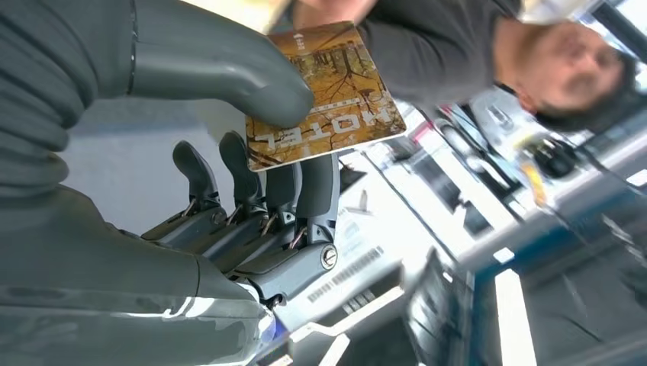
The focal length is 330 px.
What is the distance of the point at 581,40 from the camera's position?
51.6 centimetres

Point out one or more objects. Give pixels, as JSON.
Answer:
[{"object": "card", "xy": [324, 95]}]

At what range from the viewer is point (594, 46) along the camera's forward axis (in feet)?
1.681
